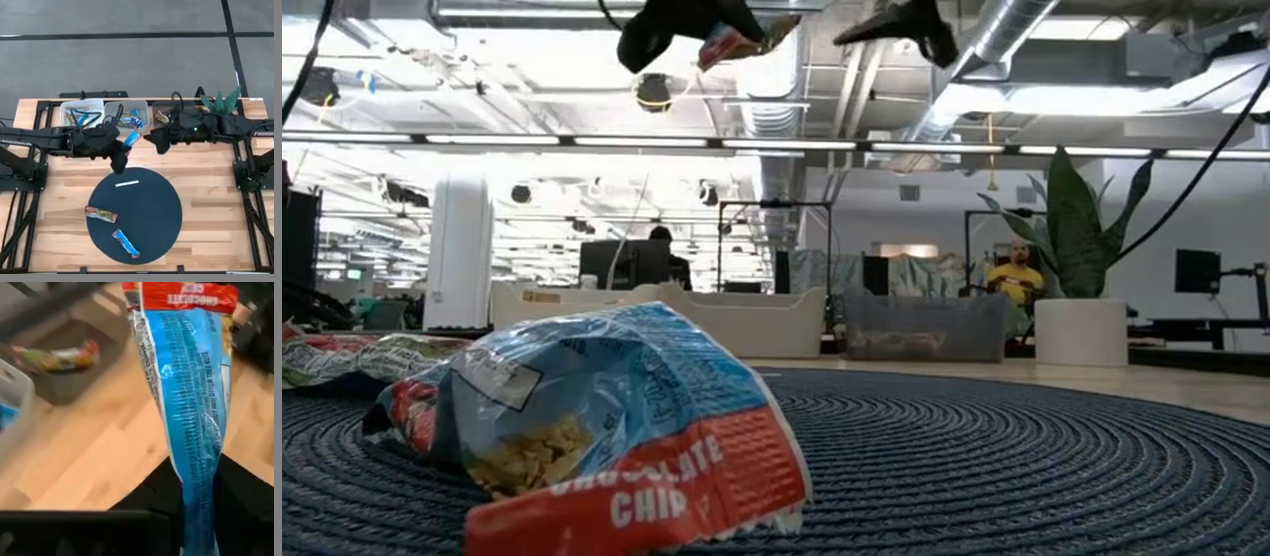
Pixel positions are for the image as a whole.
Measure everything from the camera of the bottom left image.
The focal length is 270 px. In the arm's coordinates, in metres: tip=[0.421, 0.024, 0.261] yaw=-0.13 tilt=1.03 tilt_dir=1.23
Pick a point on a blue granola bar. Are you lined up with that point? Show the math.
Blue granola bar: pixel (184, 388)
Going straight down, the gripper lands at: (197, 461)
Offset right in the picture ≈ -0.018 m
Offset up in the picture ≈ 0.007 m
Picture right, in the arm's axes = (cos(yaw), sin(yaw)) = (cos(-0.13), sin(-0.13)) = (0.992, -0.130)
Picture up, in the arm's axes = (-sin(yaw), cos(yaw)) = (0.130, 0.992)
Move = offset right × picture right + offset up × picture up = -0.018 × (0.992, -0.130) + 0.007 × (0.130, 0.992) = (-0.017, 0.009) m
Target = tip + move = (0.421, 0.024) + (-0.017, 0.009) = (0.404, 0.033) m
Distance to move = √((-0.017)² + 0.009²) = 0.019 m
Lined up (within 0.02 m)? 0.019 < 0.02, so yes
